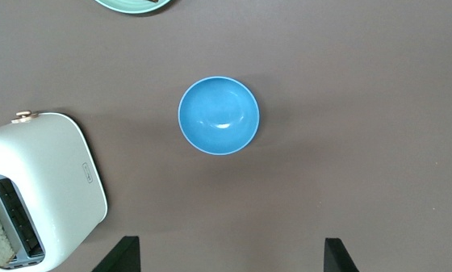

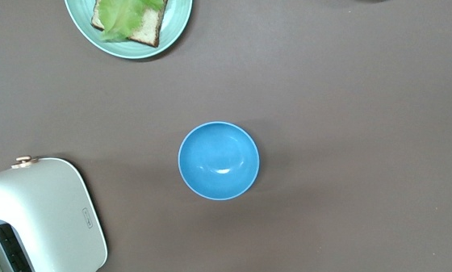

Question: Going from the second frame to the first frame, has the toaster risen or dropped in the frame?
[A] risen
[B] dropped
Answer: A

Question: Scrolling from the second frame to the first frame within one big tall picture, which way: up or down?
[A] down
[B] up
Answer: A

